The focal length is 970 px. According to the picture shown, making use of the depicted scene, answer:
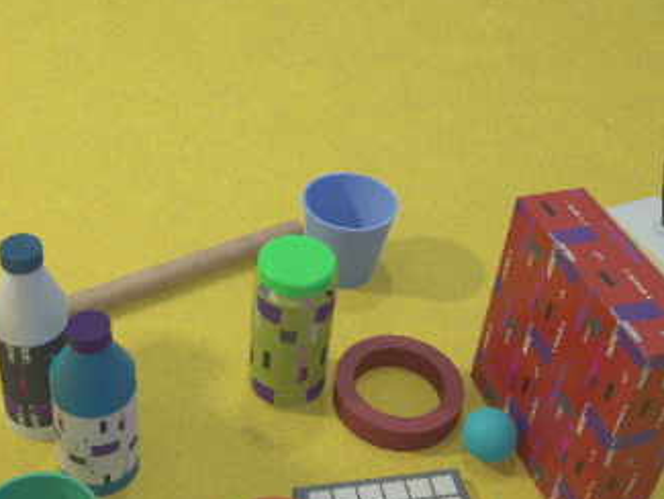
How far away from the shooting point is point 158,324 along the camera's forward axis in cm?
86.2

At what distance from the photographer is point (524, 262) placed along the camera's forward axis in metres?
0.73

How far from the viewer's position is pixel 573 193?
73.7 cm

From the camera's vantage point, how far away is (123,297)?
860 mm

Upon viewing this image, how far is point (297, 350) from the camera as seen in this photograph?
75.4 cm

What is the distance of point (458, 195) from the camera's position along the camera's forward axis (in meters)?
1.06

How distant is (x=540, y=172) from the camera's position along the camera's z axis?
110.6 centimetres

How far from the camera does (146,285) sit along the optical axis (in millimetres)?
870

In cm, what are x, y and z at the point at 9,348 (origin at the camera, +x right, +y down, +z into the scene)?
(-23.3, 7.2, 68.8)

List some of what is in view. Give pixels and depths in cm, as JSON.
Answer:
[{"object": "box", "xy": [589, 360], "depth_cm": 67.0}, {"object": "bottle", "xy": [27, 334], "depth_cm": 67.8}]
